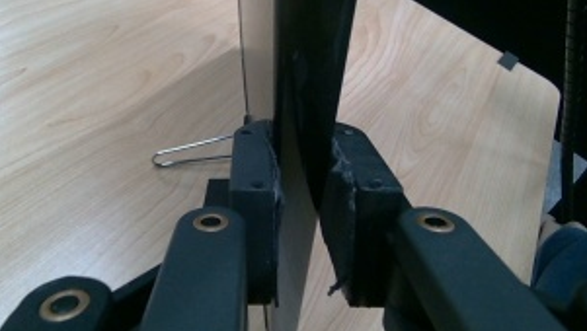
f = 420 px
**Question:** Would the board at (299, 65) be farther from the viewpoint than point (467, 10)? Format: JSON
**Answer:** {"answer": false}

